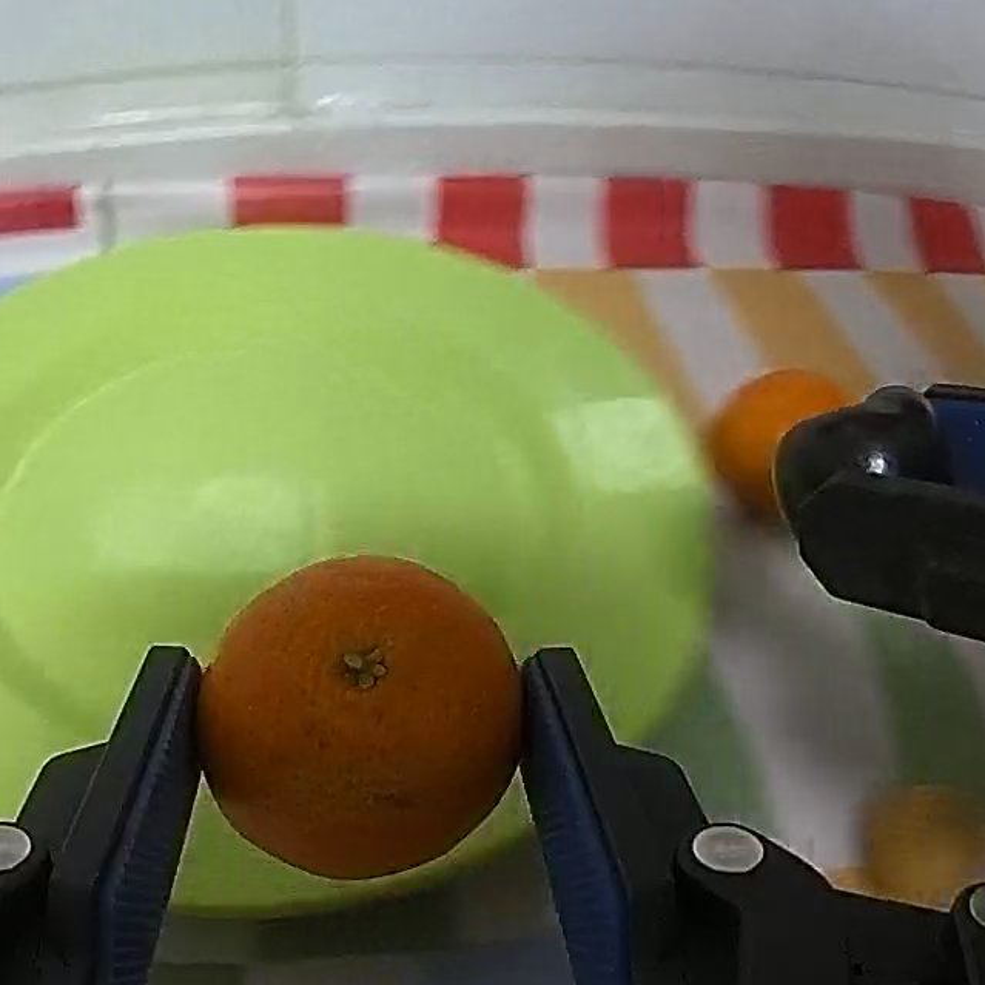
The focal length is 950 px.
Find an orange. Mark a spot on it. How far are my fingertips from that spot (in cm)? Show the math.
Where the fingertips would meet: at (358, 677), depth: about 13.1 cm
Orange: at (356, 702), depth: about 10.0 cm
Ahead = object depth - fingertip depth = 10.0 - 13.1 = -3.1 cm
Right of the fingertips: about 0.0 cm
Down from the fingertips: about -0.5 cm
Straight-line distance = sqrt(ahead^2 + right^2 + down^2) = sqrt((-3.1)^2 + 0.0^2 + (-0.5)^2) = 3.1 cm
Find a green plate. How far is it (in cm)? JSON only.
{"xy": [168, 423], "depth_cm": 25.5}
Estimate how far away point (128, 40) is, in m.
0.302
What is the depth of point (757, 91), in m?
0.336
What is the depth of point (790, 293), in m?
0.319
